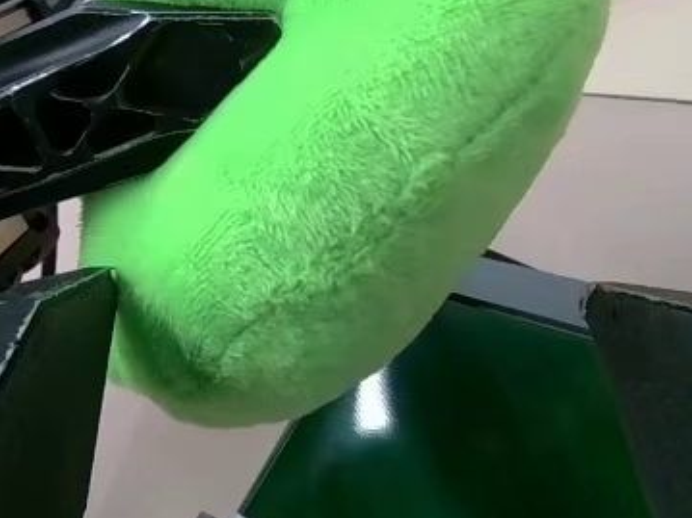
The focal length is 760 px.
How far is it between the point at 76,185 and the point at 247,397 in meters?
0.043

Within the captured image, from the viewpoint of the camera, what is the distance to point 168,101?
0.109 m

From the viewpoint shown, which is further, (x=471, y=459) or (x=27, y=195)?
(x=471, y=459)

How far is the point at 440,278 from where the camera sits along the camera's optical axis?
0.309 feet

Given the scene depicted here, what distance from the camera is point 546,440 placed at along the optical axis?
0.179 metres

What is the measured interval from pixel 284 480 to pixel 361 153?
0.464 feet

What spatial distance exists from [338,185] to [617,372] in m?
0.045

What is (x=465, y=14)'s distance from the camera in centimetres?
8.4

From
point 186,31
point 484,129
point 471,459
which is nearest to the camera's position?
point 484,129

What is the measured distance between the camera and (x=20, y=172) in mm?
111

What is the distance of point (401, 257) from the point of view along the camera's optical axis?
0.088 m

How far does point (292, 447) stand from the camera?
8.29 inches

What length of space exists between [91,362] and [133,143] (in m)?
0.035

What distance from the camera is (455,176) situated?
85 millimetres

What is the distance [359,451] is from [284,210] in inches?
4.92

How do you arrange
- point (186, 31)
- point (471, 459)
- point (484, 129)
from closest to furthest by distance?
1. point (484, 129)
2. point (186, 31)
3. point (471, 459)

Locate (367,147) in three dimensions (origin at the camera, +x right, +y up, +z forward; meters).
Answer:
(0.002, 0.013, 0.085)

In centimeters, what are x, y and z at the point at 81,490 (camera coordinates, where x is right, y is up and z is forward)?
(-3.0, -2.6, 8.4)

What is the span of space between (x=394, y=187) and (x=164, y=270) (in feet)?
0.111

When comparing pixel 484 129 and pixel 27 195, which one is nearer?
pixel 484 129

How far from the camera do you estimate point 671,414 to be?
0.086 metres

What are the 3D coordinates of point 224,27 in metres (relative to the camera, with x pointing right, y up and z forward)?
(-0.017, 0.033, 0.106)
